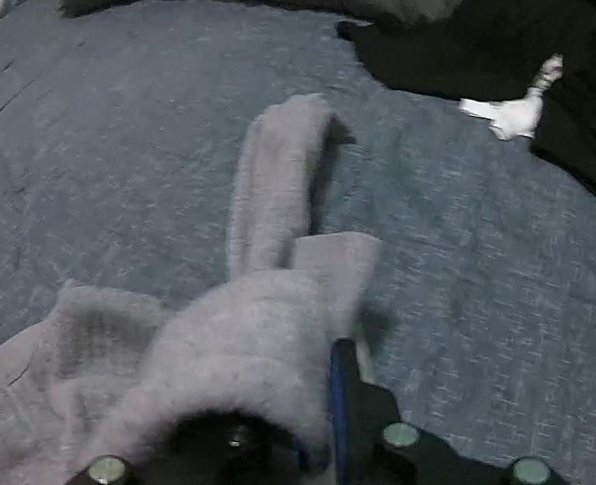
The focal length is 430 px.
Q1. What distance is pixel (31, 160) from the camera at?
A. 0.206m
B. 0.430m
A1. B.

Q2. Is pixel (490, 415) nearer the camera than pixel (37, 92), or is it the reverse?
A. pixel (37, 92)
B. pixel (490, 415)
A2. B.

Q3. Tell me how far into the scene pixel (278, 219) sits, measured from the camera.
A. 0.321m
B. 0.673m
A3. A.

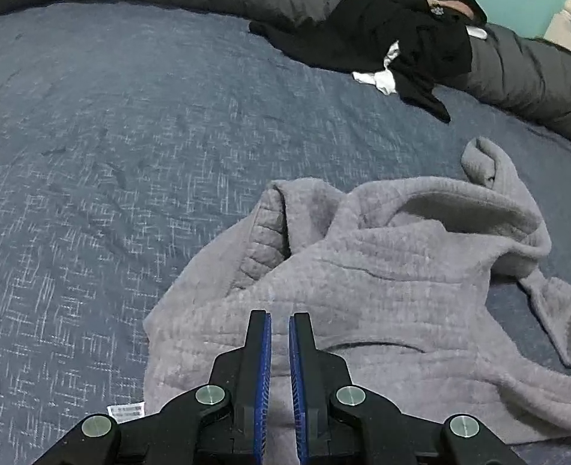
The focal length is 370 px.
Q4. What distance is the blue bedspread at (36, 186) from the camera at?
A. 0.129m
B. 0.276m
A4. B.

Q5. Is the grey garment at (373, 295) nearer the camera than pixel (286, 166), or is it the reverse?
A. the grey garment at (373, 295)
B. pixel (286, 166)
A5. A.

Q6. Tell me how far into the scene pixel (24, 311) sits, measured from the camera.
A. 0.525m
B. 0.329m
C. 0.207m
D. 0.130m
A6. C.

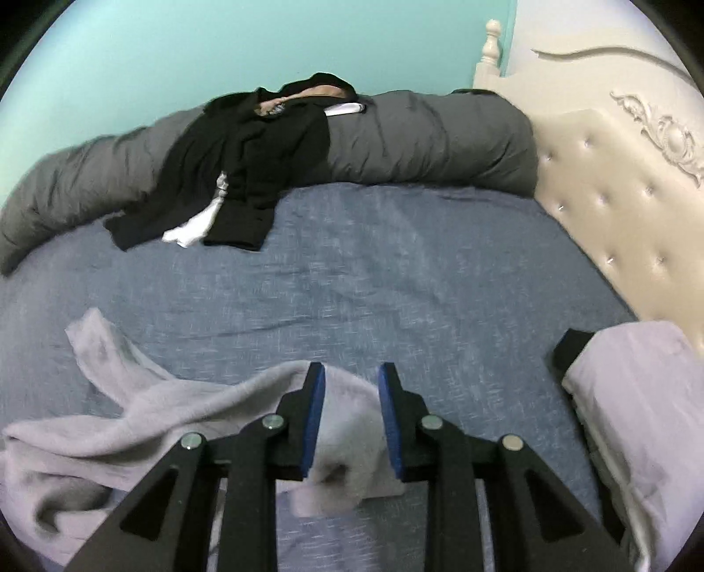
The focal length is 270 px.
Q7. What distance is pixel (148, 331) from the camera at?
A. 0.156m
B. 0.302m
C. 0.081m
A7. B.

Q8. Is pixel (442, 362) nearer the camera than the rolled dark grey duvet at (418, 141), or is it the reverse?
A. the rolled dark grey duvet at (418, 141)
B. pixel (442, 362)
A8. B.

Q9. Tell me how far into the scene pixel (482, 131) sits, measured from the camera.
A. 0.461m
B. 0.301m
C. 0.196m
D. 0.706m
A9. A.

